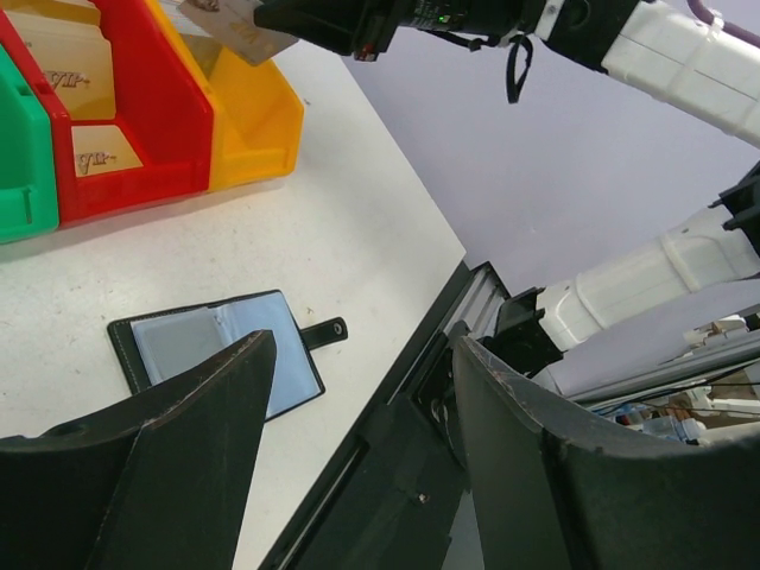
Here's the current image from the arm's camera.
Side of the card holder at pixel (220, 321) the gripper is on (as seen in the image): right
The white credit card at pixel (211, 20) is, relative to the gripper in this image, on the left.
